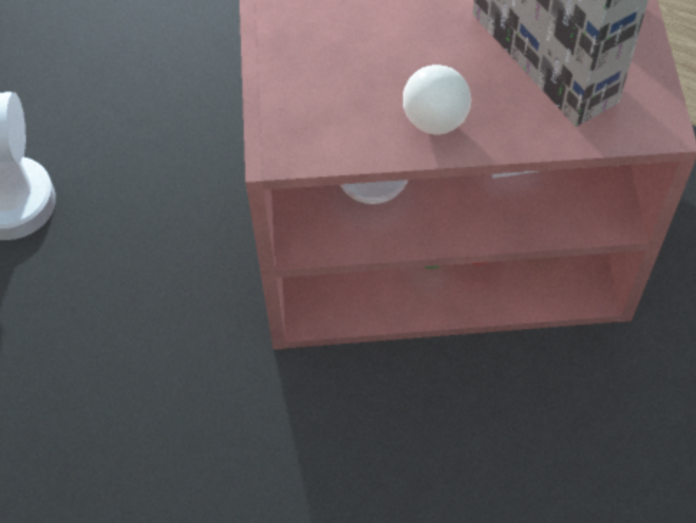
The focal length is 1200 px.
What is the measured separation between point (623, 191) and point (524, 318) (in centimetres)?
21.5

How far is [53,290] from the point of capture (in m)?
1.526

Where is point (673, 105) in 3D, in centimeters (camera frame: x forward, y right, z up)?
(119.7, 33.1, 15.8)

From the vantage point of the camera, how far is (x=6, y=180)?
4.908 ft

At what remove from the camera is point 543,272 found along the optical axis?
1.507 meters

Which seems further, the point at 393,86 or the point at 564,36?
the point at 393,86

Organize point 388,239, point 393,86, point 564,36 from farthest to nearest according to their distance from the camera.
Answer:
point 388,239 > point 393,86 > point 564,36

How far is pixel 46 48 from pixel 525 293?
0.769 meters

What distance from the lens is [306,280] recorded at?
1508 mm

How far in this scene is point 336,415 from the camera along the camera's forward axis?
143.3 cm

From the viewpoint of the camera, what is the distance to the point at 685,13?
2539 millimetres

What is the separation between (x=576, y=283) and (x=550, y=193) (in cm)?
18.5

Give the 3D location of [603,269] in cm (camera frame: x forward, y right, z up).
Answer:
(150.7, 32.4, -1.0)

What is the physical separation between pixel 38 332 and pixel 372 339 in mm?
409

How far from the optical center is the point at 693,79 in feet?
8.033

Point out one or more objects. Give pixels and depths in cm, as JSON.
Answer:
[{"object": "ball", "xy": [436, 99], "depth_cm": 113.2}]

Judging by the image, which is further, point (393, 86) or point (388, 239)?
point (388, 239)

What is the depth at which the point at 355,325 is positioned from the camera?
147.5 centimetres
